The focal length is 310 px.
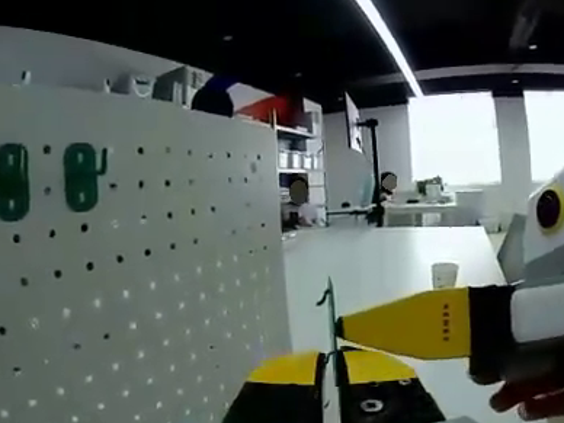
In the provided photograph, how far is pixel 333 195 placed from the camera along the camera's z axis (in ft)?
17.24

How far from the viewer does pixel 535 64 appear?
3123 millimetres

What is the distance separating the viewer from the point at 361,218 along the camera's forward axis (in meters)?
2.35

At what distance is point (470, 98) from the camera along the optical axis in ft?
14.67

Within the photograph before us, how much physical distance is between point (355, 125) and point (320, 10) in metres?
1.69

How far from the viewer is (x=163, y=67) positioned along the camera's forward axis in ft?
9.38

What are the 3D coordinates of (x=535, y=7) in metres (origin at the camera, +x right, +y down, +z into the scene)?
(2.668, -2.275, 1.918)

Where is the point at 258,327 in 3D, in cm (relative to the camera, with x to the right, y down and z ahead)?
(-3.0, 13.3, 33.8)

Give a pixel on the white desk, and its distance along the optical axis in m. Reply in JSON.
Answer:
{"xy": [394, 266], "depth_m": 1.003}

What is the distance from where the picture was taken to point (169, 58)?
2.99m

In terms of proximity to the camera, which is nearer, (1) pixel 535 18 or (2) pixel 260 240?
(2) pixel 260 240

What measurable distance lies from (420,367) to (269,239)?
1.051 ft

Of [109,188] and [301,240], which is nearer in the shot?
[109,188]

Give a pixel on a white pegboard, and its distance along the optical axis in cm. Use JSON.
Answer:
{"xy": [76, 317], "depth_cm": 16.5}

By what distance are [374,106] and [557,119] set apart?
355.6 cm

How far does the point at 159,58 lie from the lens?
2808mm

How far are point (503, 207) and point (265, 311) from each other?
5443 mm

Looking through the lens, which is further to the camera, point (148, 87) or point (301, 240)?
point (148, 87)

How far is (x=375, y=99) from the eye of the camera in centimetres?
508.7
